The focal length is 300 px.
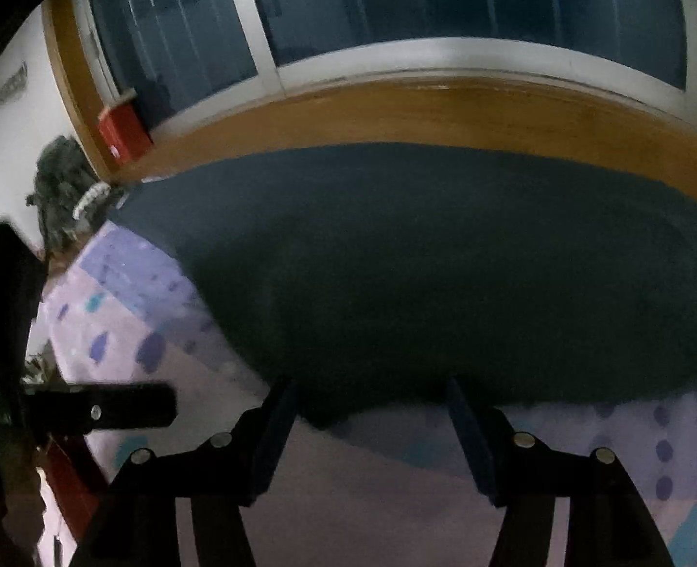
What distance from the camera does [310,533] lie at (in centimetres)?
7.4

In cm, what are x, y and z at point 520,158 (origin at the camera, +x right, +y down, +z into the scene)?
(12.0, -9.2, 17.2)

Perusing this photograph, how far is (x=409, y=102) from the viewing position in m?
0.257

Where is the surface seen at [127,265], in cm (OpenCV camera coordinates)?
(-24.4, -2.4, 26.0)

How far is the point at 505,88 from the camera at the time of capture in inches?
7.94

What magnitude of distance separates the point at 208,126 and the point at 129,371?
0.395m

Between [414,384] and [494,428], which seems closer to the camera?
[494,428]

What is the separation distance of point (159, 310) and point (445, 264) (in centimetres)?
19.4

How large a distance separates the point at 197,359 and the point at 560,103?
13.60 inches

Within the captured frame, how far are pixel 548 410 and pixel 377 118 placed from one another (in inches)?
11.94

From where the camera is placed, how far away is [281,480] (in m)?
0.091

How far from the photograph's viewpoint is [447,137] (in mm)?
260

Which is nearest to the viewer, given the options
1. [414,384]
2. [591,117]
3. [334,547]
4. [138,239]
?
[334,547]

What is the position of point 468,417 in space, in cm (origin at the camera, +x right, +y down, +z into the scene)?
(4.0, 4.5, 8.6)

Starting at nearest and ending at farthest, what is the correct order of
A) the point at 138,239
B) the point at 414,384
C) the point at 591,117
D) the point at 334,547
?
1. the point at 334,547
2. the point at 414,384
3. the point at 591,117
4. the point at 138,239

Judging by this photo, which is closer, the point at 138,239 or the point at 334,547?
the point at 334,547

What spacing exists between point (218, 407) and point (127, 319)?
13.9 cm

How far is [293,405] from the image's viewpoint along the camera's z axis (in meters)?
0.109

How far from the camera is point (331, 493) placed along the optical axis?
3.33 inches

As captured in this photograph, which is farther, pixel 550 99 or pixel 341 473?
pixel 550 99

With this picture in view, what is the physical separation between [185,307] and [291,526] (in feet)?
0.499

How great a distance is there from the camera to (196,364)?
144 mm

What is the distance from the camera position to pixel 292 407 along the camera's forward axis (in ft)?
0.352
